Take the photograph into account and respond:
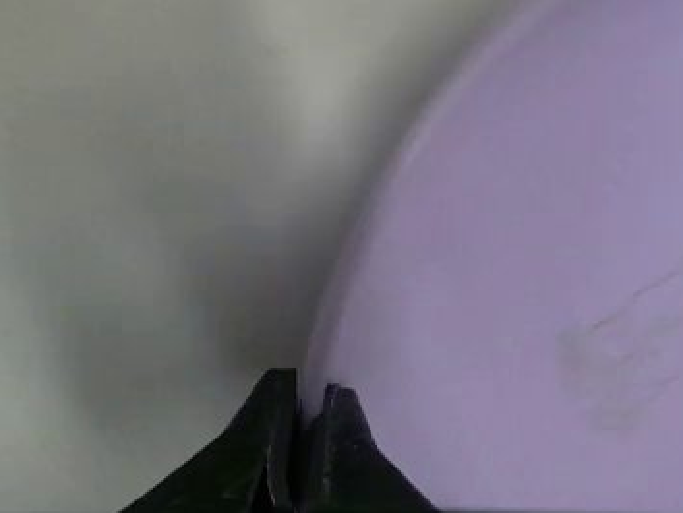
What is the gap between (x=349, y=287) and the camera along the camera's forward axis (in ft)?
0.488

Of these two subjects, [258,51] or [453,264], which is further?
[453,264]

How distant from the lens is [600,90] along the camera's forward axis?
6.03 inches

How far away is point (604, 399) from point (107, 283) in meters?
0.119

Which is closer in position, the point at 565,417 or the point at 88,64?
the point at 88,64

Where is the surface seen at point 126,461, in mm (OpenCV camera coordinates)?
(-41, 39, 142)

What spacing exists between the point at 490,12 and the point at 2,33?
87 mm

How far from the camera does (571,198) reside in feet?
0.521

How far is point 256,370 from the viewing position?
14.9 centimetres

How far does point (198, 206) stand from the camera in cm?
13.6

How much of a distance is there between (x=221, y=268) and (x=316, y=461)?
2.05 inches

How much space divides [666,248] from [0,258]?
0.454ft

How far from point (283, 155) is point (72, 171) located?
36 mm

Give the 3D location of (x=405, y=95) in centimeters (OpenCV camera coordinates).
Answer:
(1.2, -3.0, 14.6)

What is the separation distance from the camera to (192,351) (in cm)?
14.3

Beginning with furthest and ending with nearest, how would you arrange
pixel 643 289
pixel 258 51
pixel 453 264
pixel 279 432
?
1. pixel 643 289
2. pixel 453 264
3. pixel 258 51
4. pixel 279 432

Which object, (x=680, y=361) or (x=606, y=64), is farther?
(x=680, y=361)

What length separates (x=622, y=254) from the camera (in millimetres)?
168

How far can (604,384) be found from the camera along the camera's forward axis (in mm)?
179

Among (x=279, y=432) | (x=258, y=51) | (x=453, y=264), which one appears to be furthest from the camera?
(x=453, y=264)

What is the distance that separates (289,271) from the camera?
0.478 feet

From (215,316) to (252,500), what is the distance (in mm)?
62

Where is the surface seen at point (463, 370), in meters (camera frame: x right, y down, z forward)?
(0.026, 0.025, 0.162)
